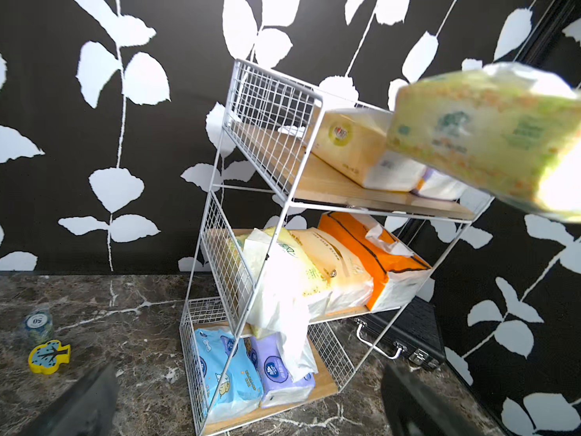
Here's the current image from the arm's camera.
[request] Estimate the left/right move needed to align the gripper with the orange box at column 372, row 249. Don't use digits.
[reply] Right by seventeen centimetres.
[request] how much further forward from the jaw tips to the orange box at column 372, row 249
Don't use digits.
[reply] Twenty-seven centimetres.
